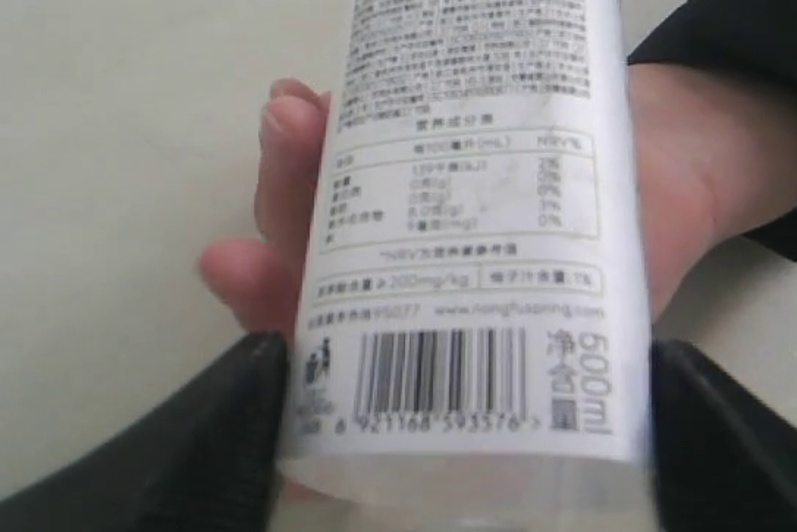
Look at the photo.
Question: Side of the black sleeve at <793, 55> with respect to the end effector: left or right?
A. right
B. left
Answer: A

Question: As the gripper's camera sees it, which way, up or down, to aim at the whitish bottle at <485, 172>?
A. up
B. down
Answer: A

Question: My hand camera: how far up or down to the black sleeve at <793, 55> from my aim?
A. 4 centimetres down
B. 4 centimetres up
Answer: B

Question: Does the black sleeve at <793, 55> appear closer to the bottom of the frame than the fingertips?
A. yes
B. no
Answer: B

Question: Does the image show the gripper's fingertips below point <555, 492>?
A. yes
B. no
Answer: B

